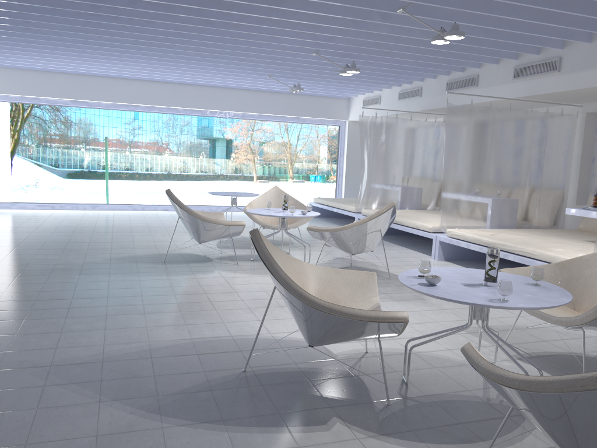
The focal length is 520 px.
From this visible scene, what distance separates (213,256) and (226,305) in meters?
1.92

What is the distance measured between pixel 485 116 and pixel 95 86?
6.79 metres

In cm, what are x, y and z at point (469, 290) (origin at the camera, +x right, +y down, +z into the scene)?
(81, 32, 247)

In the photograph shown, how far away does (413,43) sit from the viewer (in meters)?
5.85

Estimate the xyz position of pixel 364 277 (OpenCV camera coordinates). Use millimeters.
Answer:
(392, 319, 3061)

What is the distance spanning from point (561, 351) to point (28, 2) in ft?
17.5

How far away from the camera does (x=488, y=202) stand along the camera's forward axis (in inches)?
252

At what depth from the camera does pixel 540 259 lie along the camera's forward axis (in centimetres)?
469

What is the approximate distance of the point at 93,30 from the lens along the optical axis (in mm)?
6034

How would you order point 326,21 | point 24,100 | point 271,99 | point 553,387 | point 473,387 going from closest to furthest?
1. point 553,387
2. point 473,387
3. point 326,21
4. point 24,100
5. point 271,99

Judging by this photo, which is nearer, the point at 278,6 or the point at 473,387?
the point at 473,387

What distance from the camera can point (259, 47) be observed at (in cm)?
634

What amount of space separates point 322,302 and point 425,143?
672 cm

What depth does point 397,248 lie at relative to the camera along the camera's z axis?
6.97m

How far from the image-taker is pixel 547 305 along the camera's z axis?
7.38 feet

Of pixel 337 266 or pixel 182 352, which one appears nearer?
pixel 182 352

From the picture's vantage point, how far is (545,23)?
186 inches

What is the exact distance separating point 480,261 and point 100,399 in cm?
501

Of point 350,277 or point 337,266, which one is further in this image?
point 337,266

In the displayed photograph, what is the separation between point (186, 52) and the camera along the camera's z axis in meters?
7.07

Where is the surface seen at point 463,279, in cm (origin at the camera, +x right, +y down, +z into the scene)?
(86, 29, 271)

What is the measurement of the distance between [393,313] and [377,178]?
6.19 meters

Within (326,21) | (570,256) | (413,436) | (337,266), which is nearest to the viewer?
(413,436)
